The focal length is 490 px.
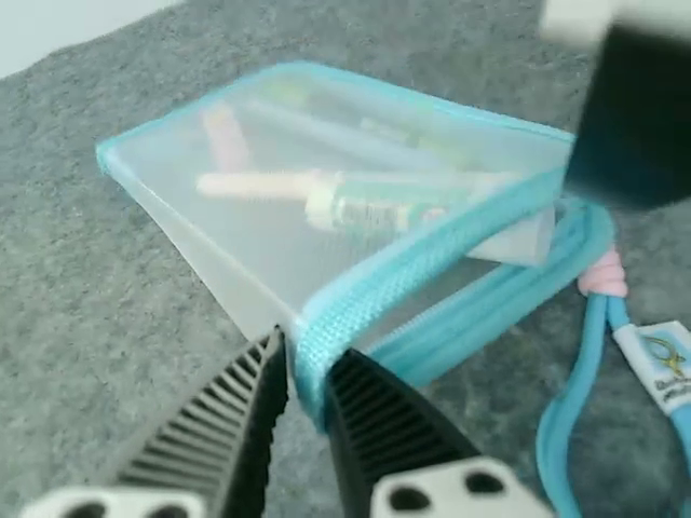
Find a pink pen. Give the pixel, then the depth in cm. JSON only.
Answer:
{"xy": [220, 134], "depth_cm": 23.7}

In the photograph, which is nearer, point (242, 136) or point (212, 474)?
point (212, 474)

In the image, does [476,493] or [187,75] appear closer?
[476,493]

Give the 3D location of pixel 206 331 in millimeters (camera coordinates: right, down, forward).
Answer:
(-57, 30, 204)

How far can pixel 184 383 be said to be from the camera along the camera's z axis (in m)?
0.194

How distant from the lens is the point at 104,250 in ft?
0.792

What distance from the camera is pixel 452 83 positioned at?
246 mm

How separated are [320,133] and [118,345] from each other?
0.425 feet

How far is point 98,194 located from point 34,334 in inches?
3.17

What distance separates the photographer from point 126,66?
0.322m

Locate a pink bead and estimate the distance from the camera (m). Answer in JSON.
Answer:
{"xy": [607, 276], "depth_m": 0.172}

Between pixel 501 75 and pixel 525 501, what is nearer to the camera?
pixel 525 501

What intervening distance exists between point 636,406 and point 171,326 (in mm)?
177

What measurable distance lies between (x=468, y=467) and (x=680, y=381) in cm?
11.8

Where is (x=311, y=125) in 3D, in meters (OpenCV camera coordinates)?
(-0.015, -0.064, 0.231)

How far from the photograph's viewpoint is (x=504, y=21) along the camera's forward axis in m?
0.261

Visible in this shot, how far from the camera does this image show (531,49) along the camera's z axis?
24.6 cm

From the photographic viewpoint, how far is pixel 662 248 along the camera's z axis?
17.9cm

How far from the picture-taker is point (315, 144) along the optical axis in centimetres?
22.0
